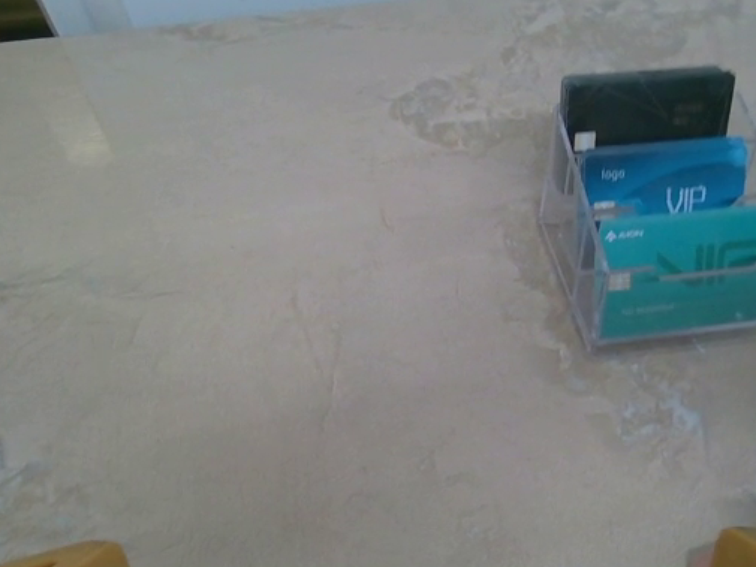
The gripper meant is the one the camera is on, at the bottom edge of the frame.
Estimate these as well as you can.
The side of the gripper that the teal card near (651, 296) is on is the right.
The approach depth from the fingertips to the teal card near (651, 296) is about 19.3 centimeters.
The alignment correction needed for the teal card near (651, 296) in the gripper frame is 11.4 centimeters to the right and 2.9 centimeters down.
